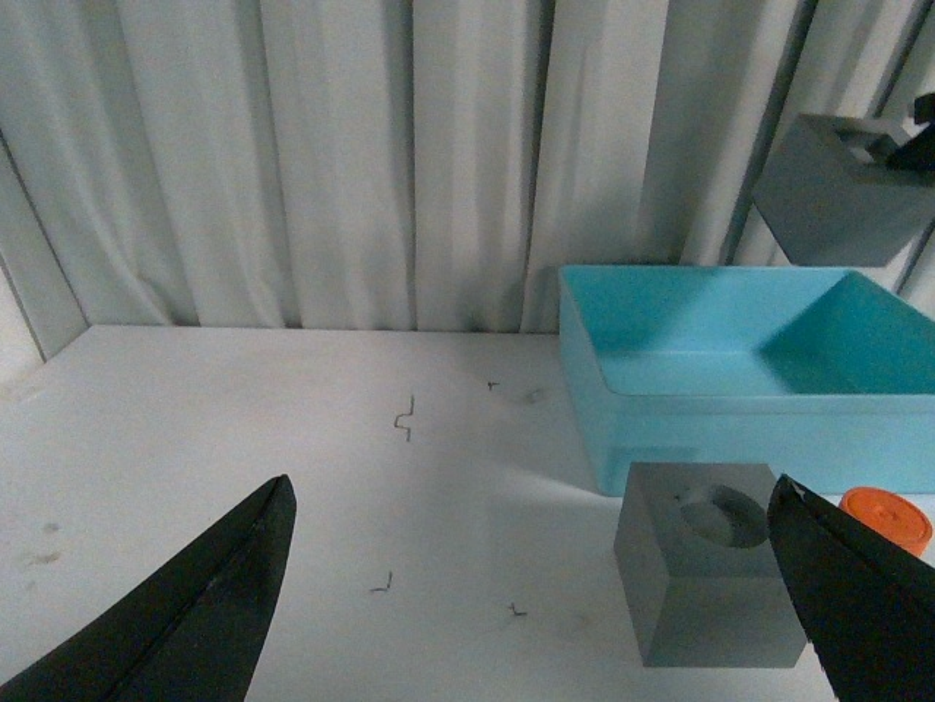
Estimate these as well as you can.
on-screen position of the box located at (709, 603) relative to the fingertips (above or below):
below
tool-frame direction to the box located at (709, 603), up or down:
down
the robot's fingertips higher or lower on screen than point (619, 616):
higher
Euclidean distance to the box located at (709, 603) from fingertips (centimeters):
26.0
